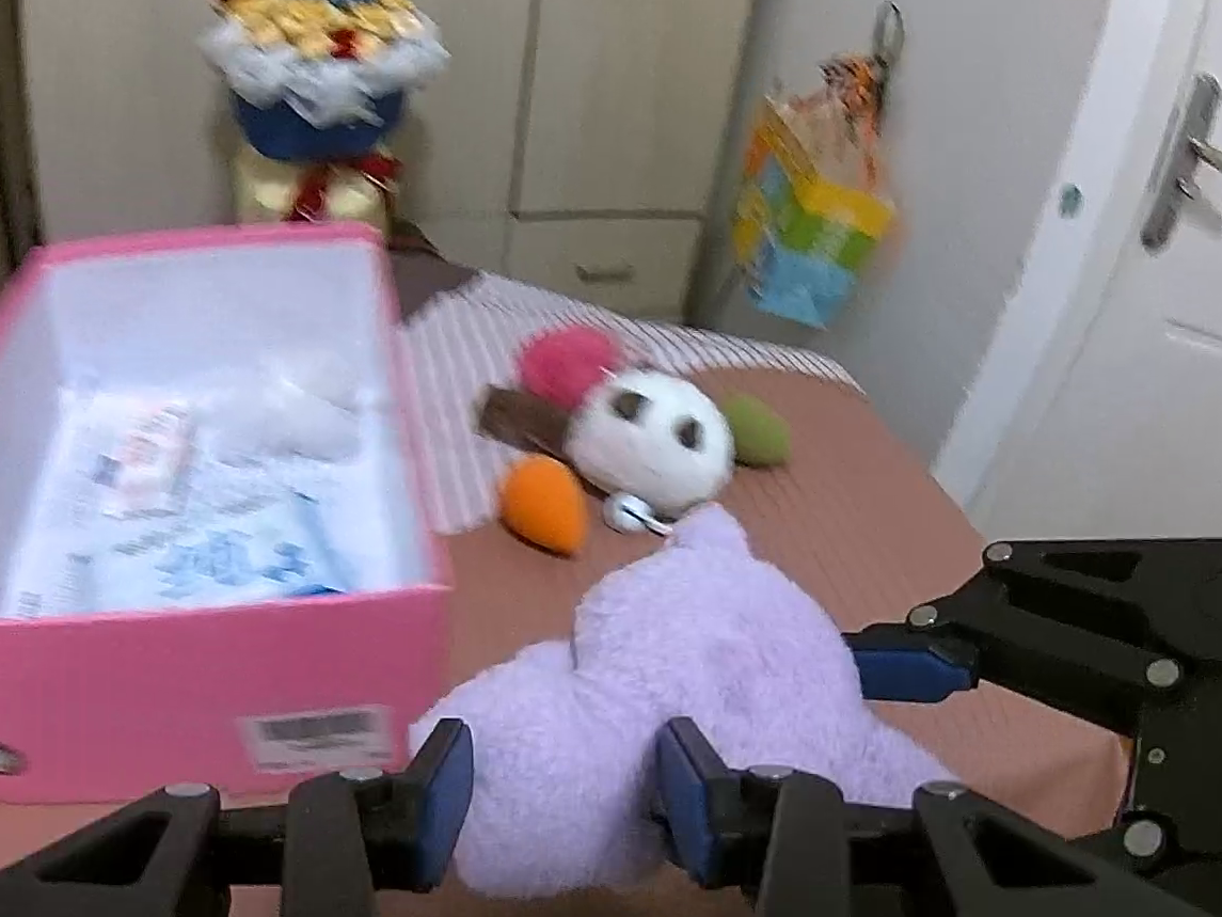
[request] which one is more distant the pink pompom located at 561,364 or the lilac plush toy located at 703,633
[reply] the pink pompom
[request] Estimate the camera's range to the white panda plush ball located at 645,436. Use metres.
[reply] 0.404 m
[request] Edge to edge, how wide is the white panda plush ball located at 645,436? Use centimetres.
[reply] 8.8 cm
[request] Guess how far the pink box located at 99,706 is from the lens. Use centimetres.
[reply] 22.4 cm
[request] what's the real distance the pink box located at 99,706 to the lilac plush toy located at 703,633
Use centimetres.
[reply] 19.1 cm
